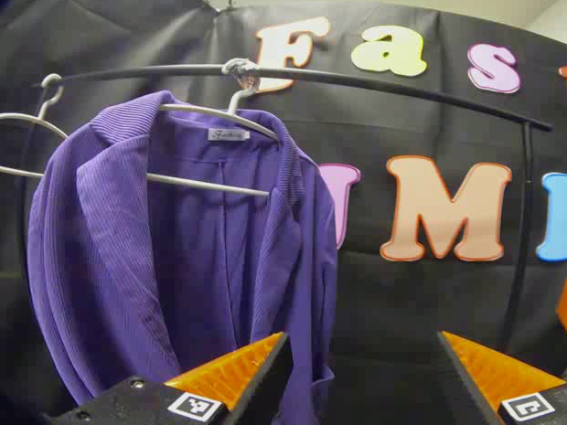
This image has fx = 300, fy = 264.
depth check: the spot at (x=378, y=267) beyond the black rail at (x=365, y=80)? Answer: yes
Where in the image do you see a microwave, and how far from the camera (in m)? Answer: This image doesn't seem to have a microwave in it.
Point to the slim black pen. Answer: I can't find the slim black pen in this picture.
